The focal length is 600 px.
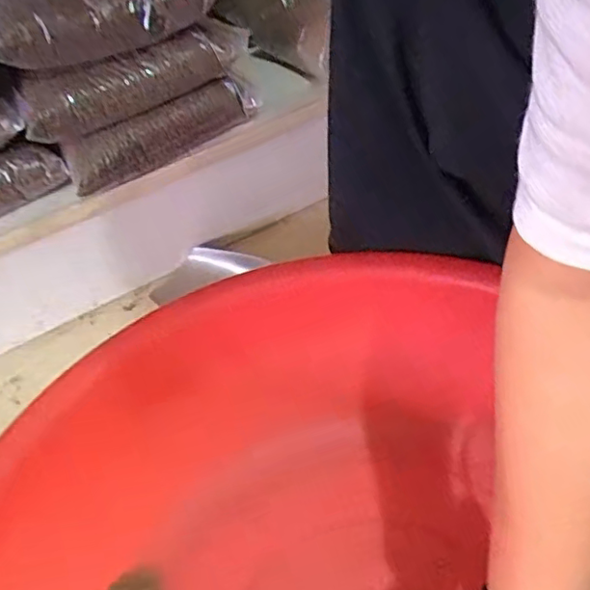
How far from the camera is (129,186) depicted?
24.12 inches

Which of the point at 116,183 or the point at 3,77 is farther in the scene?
the point at 116,183

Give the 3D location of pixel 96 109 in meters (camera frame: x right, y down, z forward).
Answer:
(-0.188, -0.176, 0.571)

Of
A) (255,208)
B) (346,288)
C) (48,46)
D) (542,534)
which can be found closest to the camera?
(542,534)

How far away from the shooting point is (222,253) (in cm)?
69.6

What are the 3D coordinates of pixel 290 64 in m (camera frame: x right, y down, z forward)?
(-0.005, -0.260, 0.679)

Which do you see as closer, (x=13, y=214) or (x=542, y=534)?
(x=542, y=534)

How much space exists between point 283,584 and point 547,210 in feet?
1.24

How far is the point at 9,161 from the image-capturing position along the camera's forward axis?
0.57 meters

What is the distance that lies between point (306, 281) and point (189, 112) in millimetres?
260

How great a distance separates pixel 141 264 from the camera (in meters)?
0.69

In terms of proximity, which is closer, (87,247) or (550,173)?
(550,173)

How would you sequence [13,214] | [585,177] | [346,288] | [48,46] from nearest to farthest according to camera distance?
[585,177] → [346,288] → [48,46] → [13,214]

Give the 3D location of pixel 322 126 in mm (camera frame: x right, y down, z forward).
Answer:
(31, -190, 680)

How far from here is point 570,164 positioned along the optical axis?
0.23 m

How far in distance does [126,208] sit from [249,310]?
248mm

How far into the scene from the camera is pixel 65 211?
602 mm

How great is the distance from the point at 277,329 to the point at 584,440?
0.25 metres

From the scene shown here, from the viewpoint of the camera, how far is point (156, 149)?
0.61 meters

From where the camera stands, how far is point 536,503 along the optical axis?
11.57 inches

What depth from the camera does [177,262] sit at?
723 millimetres

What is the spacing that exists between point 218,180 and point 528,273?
1.515ft

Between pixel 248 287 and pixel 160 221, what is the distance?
10.01 inches
